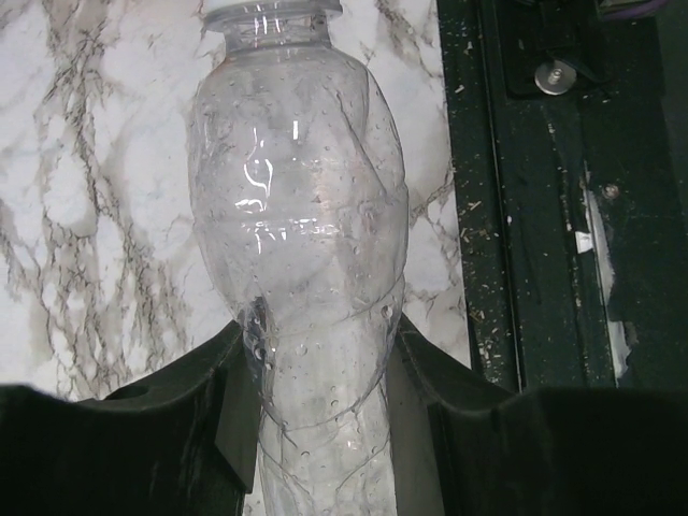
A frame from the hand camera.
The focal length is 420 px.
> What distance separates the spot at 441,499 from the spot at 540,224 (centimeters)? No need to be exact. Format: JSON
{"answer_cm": 29}
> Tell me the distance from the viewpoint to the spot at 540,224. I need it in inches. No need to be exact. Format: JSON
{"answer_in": 12}
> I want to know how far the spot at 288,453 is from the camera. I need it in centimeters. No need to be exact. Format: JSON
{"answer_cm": 11}
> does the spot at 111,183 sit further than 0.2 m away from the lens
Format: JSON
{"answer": true}
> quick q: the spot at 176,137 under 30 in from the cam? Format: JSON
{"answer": true}
